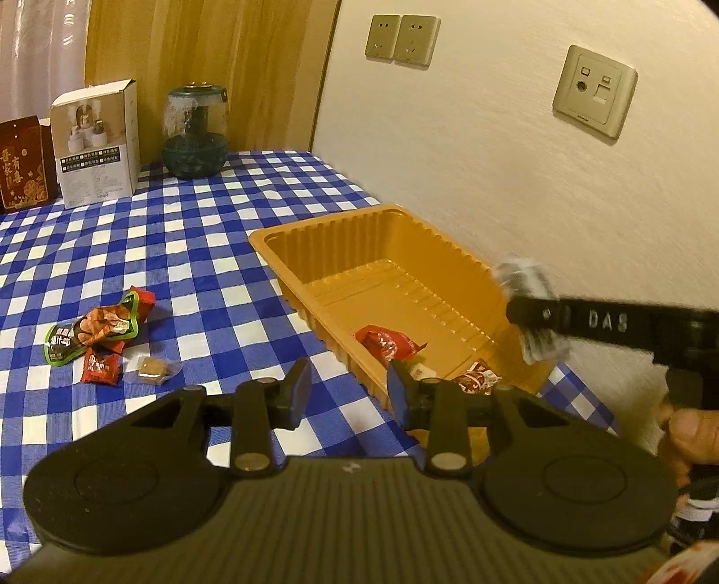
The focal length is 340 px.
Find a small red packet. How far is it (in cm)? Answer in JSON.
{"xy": [385, 343], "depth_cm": 26.8}
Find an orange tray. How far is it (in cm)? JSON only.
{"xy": [350, 270], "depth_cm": 39.8}
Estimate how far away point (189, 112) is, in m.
0.451
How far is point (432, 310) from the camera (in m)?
0.369
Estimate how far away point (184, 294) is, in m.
0.316
